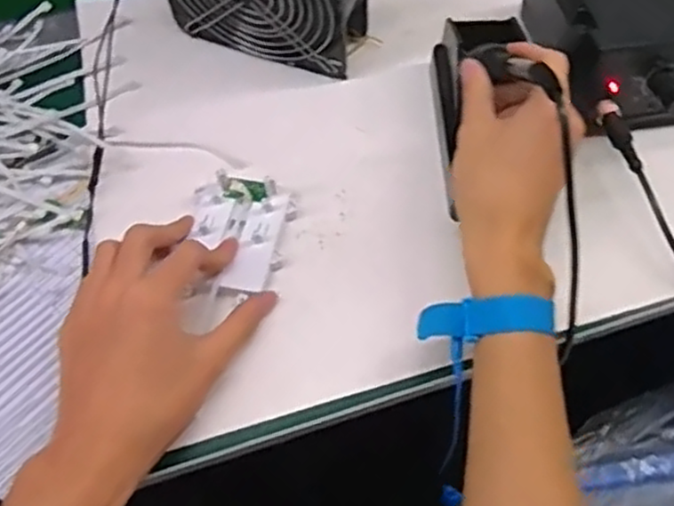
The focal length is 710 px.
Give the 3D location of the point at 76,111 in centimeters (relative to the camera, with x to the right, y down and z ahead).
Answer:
(-19.0, -10.9, 54.4)

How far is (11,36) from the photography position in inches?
22.35

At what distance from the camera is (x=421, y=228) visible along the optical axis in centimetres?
50.2

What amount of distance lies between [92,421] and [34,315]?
105 millimetres

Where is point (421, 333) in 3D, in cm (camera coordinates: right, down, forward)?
(5.0, 4.2, 41.0)

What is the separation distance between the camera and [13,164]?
20.04 inches

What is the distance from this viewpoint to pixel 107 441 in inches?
15.58

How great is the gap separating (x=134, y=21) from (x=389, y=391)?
1.211 feet

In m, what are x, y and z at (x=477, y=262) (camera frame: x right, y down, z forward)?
(0.083, 0.003, 0.410)

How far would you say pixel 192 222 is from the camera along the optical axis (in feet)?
1.587

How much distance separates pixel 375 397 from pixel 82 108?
12.10 inches

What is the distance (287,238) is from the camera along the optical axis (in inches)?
19.43

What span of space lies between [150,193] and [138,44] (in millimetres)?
155

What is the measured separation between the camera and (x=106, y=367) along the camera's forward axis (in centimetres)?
40.6

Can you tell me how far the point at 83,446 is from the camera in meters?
0.395

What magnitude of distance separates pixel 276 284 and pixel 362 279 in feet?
0.184

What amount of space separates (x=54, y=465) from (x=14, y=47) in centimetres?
33.2

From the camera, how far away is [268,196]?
48.7cm
